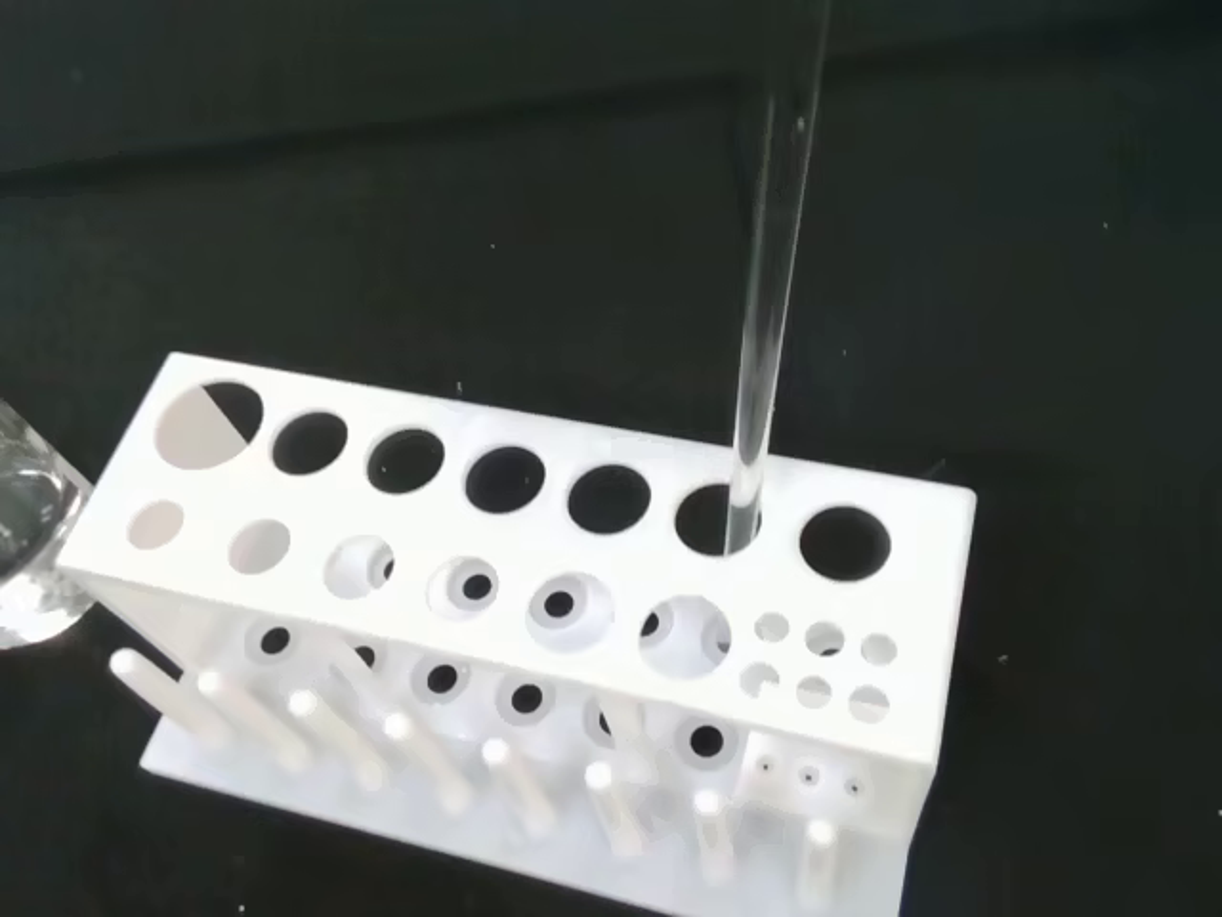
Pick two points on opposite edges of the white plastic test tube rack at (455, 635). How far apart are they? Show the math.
Real span ≈ 22.3 cm
Opposite edges: (68, 572), (940, 722)
Span in pixels = √((940 - 68)² + (722 - 572)²) = 885 px
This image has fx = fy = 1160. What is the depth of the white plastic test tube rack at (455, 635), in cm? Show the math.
Distance from the camera = focal length · real span / span in pixels = 1160 · 22.3 / 885 = 29.2 cm
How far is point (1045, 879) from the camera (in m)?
0.321
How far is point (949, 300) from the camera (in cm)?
42.3
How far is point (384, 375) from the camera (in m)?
0.436
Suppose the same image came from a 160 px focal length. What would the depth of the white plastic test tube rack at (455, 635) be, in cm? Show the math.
Distance from the camera = focal length · real span / span in pixels = 160 · 22.3 / 885 = 4.0 cm
